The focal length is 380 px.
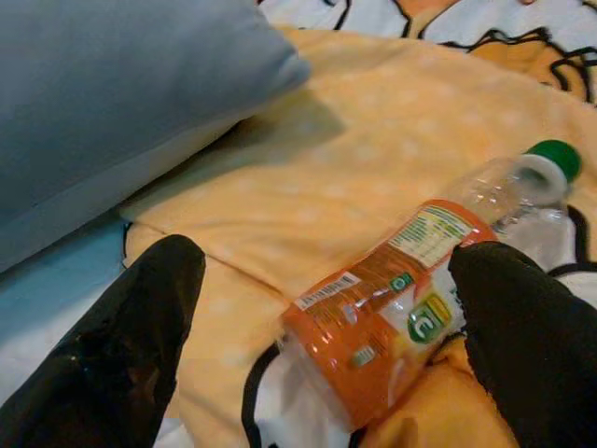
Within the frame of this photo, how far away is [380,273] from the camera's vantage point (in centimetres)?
15.5

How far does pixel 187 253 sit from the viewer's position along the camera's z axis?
94mm

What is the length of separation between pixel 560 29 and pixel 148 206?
0.328 m

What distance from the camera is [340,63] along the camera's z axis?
0.891ft

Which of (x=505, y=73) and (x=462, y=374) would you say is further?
(x=505, y=73)

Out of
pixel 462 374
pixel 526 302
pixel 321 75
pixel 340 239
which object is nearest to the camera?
pixel 526 302

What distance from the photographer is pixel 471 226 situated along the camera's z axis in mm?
161

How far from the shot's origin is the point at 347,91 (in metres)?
0.257

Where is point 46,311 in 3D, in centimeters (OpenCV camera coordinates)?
(-17.1, 6.1, 25.2)

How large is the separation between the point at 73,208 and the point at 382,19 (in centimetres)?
29.1

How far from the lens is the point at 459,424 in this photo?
0.133m

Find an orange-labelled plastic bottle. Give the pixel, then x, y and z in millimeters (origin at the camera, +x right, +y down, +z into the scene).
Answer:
(411, 307), at (43, 33, 143)

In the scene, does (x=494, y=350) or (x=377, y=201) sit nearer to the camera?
(x=494, y=350)

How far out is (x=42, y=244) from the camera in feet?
0.754

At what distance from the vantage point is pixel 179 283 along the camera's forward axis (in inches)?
3.35

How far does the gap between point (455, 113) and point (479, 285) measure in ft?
0.571

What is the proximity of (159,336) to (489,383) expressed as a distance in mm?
72

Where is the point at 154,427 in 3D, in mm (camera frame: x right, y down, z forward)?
(-27, 39, 70)
